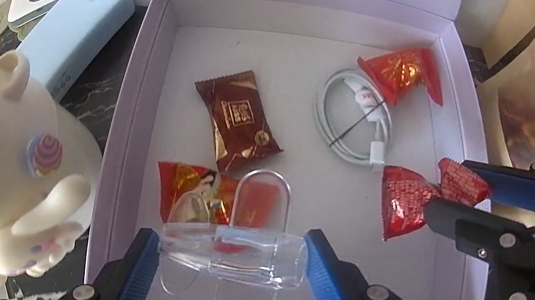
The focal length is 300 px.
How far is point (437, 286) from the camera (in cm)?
15.7
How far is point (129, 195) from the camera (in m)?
0.168
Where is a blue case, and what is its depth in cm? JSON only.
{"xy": [80, 19], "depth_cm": 20.4}
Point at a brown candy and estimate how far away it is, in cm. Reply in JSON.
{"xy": [237, 122], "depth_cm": 18.7}
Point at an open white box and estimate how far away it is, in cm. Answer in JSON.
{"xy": [455, 278], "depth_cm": 14.0}
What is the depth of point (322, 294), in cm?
8.3
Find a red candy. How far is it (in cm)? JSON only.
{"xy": [414, 200], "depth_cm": 11.5}
